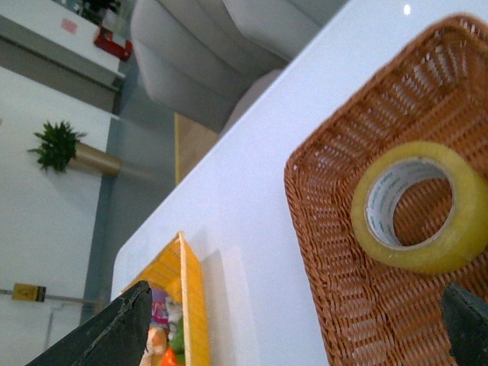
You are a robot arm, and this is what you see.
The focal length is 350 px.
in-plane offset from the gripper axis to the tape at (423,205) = right 0.143 m and down 0.093 m
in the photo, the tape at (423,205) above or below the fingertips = above
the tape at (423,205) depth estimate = 0.339 m
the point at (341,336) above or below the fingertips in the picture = below
